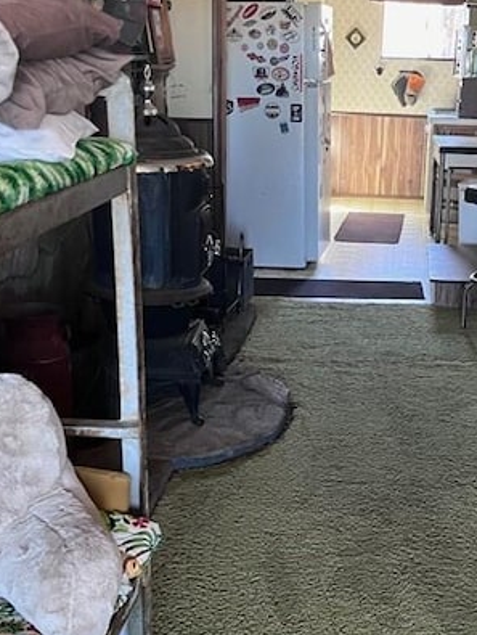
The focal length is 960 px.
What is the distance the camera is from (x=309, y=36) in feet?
17.6

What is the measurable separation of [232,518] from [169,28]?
2.82m

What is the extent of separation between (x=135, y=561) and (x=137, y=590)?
78mm

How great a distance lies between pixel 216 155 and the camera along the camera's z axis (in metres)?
5.14

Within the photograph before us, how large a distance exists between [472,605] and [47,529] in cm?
114

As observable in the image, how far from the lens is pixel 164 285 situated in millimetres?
3352

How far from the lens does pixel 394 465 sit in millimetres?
3101

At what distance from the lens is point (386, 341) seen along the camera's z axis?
4406 mm

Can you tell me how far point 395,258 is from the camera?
624 centimetres

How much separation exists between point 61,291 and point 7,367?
0.76 m

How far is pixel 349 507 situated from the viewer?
2827 millimetres

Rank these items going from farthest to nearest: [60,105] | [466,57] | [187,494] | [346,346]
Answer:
[466,57] > [346,346] > [187,494] > [60,105]

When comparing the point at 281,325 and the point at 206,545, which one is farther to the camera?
the point at 281,325

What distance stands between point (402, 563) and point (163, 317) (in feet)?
4.35

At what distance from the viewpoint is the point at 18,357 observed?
2.91 m

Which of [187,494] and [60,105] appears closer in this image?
[60,105]

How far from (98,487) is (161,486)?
2.84 ft

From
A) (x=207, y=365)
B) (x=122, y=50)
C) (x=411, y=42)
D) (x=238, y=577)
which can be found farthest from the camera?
(x=411, y=42)

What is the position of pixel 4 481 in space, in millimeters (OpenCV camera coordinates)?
(-412, 292, 1749)

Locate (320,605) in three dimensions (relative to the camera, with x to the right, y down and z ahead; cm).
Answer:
(20, 71, 233)

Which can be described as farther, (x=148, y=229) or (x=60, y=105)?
(x=148, y=229)

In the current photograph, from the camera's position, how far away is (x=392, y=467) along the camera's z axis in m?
3.09

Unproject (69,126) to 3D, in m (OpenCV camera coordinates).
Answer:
(-0.28, -0.32, 1.64)
